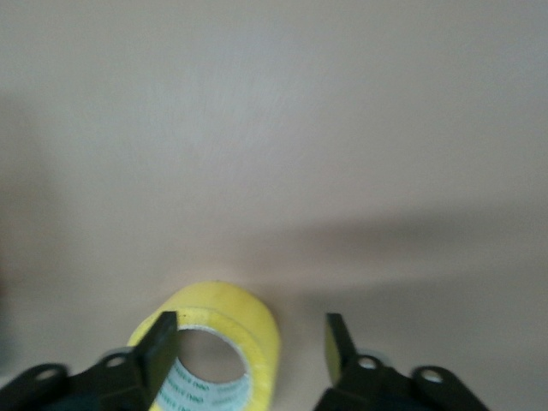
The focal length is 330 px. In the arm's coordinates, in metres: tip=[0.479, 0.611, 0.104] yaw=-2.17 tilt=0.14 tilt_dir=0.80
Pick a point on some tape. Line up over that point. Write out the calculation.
Tape: at (216, 307)
Where the gripper would land: (277, 274)
Offset right in the picture ≈ -0.028 m
Offset up in the picture ≈ -0.001 m
Picture right, in the arm's axes = (cos(yaw), sin(yaw)) = (cos(-2.17), sin(-2.17)) = (-0.564, -0.826)
Picture up, in the arm's axes = (-sin(yaw), cos(yaw)) = (0.826, -0.564)
Move = offset right · picture right + offset up · picture up = -0.028 · (-0.564, -0.826) + (-0.001) · (0.826, -0.564) = (0.015, 0.024) m
Goal = tip + move = (0.479, 0.611) + (0.015, 0.024) = (0.494, 0.635) m
Distance to move = √(0.015² + 0.024²) = 0.028 m
Already lined up (within 0.02 m)? 0.028 ≥ 0.02, so no
